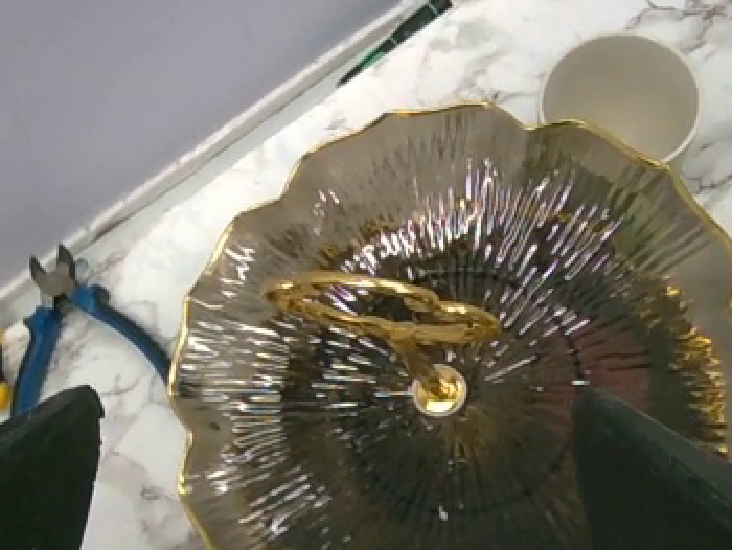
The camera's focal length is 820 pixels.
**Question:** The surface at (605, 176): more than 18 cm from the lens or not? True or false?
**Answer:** true

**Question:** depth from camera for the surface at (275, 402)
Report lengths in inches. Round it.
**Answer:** That's 10 in.

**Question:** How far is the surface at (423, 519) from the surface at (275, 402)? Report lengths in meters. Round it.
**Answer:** Straight line: 0.06 m.

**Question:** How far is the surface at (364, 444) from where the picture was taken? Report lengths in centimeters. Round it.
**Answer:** Approximately 25 cm.

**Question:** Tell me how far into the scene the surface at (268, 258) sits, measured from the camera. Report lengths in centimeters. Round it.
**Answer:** About 25 cm.

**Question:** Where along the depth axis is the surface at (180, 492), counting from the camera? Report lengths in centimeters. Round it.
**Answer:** The depth is 24 cm.

